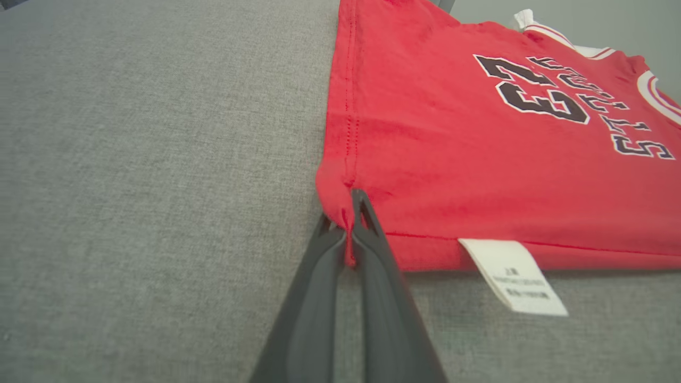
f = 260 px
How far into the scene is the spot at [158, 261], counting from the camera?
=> 10.5 centimetres from the camera.
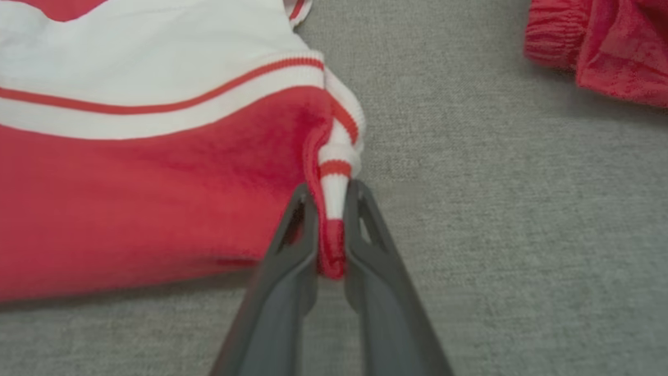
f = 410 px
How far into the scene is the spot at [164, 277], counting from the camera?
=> 11.0 centimetres from the camera.
